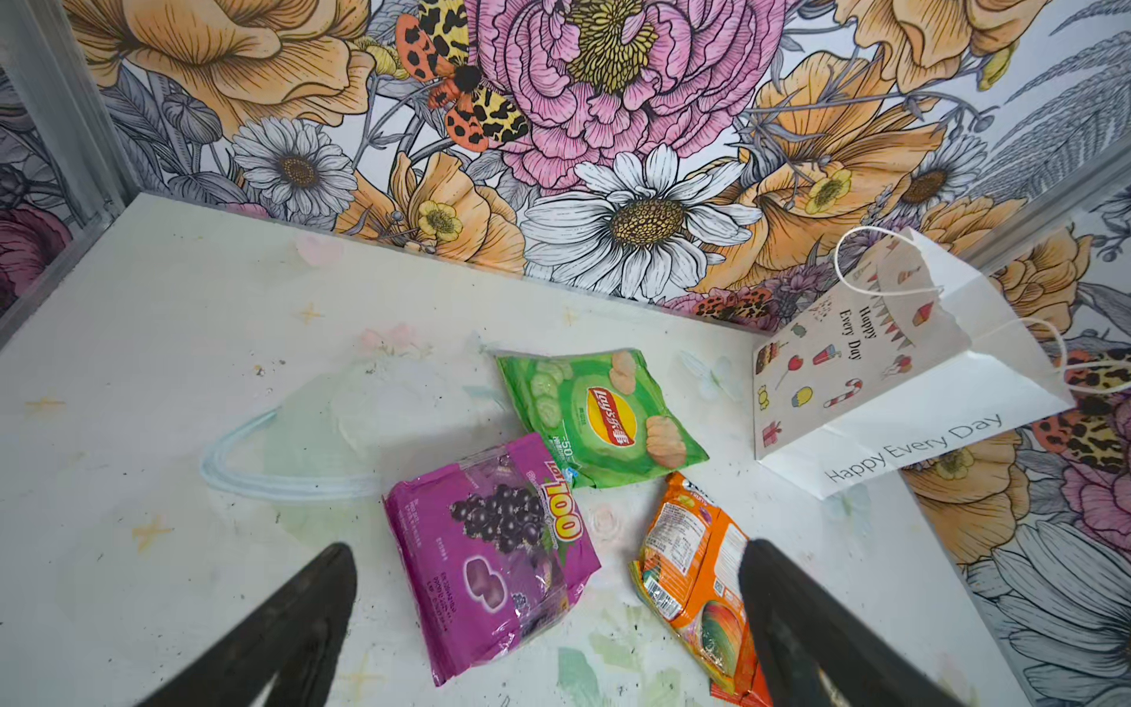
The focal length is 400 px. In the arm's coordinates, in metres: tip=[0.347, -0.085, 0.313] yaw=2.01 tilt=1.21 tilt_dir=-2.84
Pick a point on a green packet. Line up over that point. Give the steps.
Green packet: pixel (591, 401)
Spot straight below the gripper: (408, 672)
Offset right in the image: about 0.161 m
Offset up in the image: about 0.249 m
Image right, in the arm's axes = (cos(yaw), sin(yaw)) = (cos(2.01), sin(2.01)) = (-0.425, 0.905)
Image up, in the arm's axes = (-sin(yaw), cos(yaw)) = (-0.905, -0.425)
Move = offset right * image right + offset up * image up = 0.161 * (-0.425, 0.905) + 0.249 * (-0.905, -0.425) = (-0.294, 0.040) m
Goal = tip + move = (0.347, -0.085) + (-0.294, 0.040) = (0.053, -0.045) m
Length of the move = sqrt((-0.294)^2 + 0.040^2) = 0.297 m
Lined up before moving (within 0.02 m)? 0.297 >= 0.02, so no
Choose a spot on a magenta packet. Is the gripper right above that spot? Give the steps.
Magenta packet: pixel (492, 538)
Spot straight below the gripper: (408, 672)
Offset right in the image: about 0.041 m
Offset up in the image: about 0.075 m
Image right, in the arm's axes = (cos(yaw), sin(yaw)) = (cos(2.01), sin(2.01)) = (-0.425, 0.905)
Image up, in the arm's axes = (-sin(yaw), cos(yaw)) = (-0.905, -0.425)
Move = offset right * image right + offset up * image up = 0.041 * (-0.425, 0.905) + 0.075 * (-0.905, -0.425) = (-0.085, 0.005) m
Goal = tip + move = (0.347, -0.085) + (-0.085, 0.005) = (0.262, -0.080) m
Length of the move = sqrt((-0.085)^2 + 0.005^2) = 0.085 m
Lined up (within 0.02 m)? 0.085 >= 0.02, so no
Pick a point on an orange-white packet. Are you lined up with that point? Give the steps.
Orange-white packet: pixel (685, 570)
Spot straight below the gripper: (408, 672)
Offset right in the image: about 0.241 m
Offset up in the image: about 0.073 m
Image right, in the arm's axes = (cos(yaw), sin(yaw)) = (cos(2.01), sin(2.01)) = (-0.425, 0.905)
Image up, in the arm's axes = (-sin(yaw), cos(yaw)) = (-0.905, -0.425)
Move = offset right * image right + offset up * image up = 0.241 * (-0.425, 0.905) + 0.073 * (-0.905, -0.425) = (-0.168, 0.187) m
Goal = tip + move = (0.347, -0.085) + (-0.168, 0.187) = (0.179, 0.102) m
Length of the move = sqrt((-0.168)^2 + 0.187^2) = 0.251 m
Lined up (within 0.02 m)? 0.251 >= 0.02, so no
